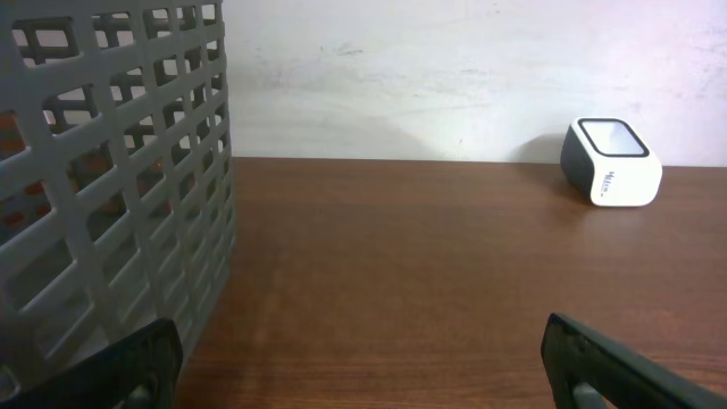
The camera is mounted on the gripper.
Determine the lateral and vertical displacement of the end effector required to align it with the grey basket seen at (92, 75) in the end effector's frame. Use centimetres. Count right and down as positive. -10.4, -5.5
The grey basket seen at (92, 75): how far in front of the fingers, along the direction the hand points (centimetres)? 7.7
